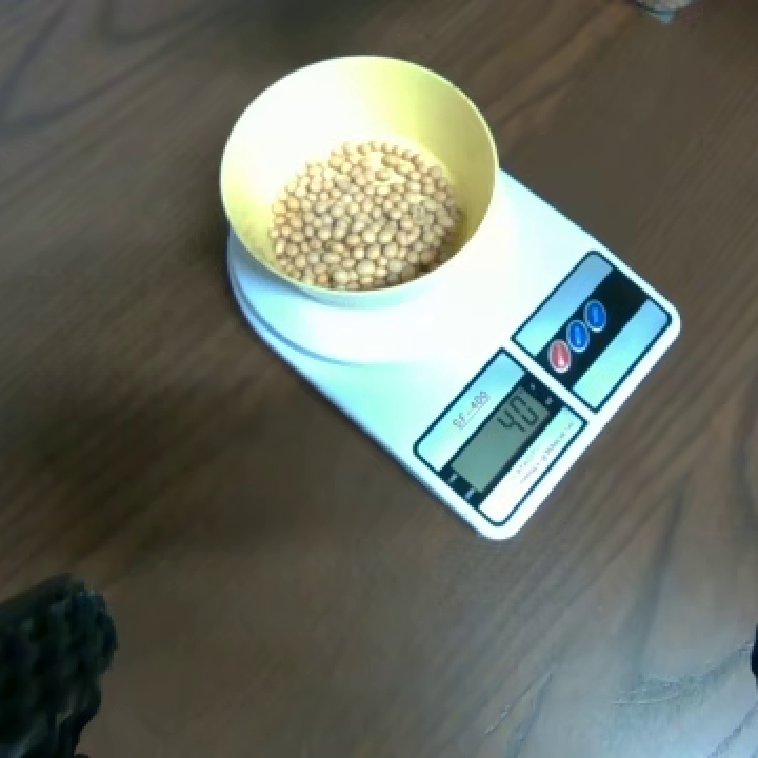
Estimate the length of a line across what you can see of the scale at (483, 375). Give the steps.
Physical size ≈ 14.9 cm
Opposite edges: (347, 413), (532, 194)
Size in pixels = √((532 − 347)² + (413 − 194)²) = 287 px
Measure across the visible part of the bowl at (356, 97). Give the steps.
Physical size ≈ 11.8 cm
Opposite edges: (222, 182), (495, 182)
Size in pixels = 495 − 222 = 273 px
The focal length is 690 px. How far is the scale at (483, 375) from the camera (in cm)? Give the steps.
Depth = focal length × physical size ÷ size in pixels = 690 × 14.9 ÷ 287 = 35.8 cm
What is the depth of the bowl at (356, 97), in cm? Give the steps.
Depth = focal length × physical size ÷ size in pixels = 690 × 11.8 ÷ 273 = 29.8 cm
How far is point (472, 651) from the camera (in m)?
0.306
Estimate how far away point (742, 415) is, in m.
0.345
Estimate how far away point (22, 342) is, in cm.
35.2
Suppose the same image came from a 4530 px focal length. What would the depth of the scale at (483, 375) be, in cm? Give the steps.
Depth = focal length × physical size ÷ size in pixels = 4530 × 14.9 ÷ 287 = 235.2 cm
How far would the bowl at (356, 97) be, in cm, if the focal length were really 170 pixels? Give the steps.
Depth = focal length × physical size ÷ size in pixels = 170 × 11.8 ÷ 273 = 7.3 cm
